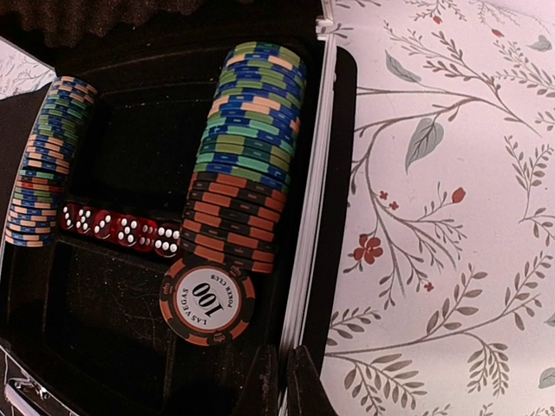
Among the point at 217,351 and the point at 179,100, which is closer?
the point at 217,351

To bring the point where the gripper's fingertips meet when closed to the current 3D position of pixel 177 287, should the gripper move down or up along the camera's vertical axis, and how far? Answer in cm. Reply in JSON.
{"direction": "up", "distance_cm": 2.0}

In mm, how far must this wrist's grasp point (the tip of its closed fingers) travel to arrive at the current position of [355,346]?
40

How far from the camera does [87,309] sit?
0.461 feet

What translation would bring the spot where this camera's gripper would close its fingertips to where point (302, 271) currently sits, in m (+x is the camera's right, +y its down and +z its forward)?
(0.006, -0.031, 0.002)

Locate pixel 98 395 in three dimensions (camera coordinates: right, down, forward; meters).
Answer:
(-0.091, 0.095, 0.109)

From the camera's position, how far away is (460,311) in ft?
0.358

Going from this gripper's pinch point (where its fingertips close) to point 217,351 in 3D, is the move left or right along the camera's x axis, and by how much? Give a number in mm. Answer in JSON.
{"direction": "left", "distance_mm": 28}

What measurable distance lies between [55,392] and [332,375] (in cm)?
14.0

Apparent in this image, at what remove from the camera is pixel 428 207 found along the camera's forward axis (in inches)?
4.84

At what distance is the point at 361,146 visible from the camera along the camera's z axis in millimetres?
136

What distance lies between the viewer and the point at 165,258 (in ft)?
0.416

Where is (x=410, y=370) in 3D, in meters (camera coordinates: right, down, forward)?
(0.058, 0.072, 0.108)

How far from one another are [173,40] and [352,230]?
0.436 feet

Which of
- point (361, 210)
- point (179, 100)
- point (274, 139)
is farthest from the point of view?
point (179, 100)

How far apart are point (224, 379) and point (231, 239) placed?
69 mm

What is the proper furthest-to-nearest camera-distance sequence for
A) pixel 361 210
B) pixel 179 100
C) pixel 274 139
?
1. pixel 179 100
2. pixel 361 210
3. pixel 274 139

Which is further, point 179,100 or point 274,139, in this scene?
point 179,100

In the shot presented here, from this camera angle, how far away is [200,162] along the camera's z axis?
10.2 centimetres

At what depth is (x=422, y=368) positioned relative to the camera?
0.107 meters

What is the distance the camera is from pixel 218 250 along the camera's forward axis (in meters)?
0.094

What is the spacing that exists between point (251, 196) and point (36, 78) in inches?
12.98

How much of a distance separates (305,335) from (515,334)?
10.2cm

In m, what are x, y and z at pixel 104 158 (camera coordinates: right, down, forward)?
(-0.110, -0.031, 0.163)

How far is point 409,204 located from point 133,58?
16.5 cm

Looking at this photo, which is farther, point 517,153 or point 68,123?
point 68,123

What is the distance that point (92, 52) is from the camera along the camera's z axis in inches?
5.81
